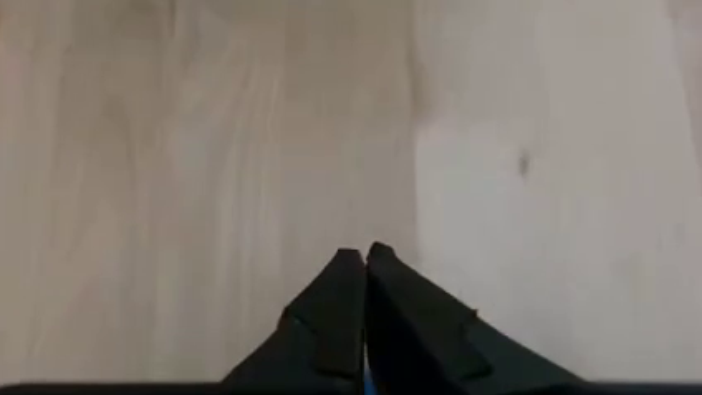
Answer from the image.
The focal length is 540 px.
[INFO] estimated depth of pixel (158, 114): 20 cm
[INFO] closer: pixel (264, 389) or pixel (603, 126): pixel (264, 389)
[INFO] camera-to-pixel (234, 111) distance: 20 cm
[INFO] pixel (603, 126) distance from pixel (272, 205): 12 cm
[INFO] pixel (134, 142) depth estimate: 20 cm
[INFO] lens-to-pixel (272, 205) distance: 19 cm
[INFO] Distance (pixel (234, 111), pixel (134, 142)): 4 cm
